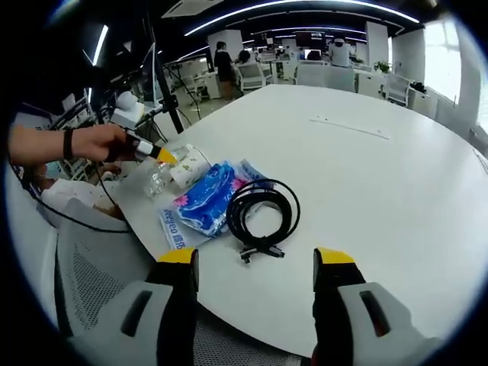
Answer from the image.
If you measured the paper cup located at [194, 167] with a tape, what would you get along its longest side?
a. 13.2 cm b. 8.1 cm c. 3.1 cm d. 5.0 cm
b

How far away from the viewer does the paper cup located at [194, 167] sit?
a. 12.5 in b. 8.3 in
a

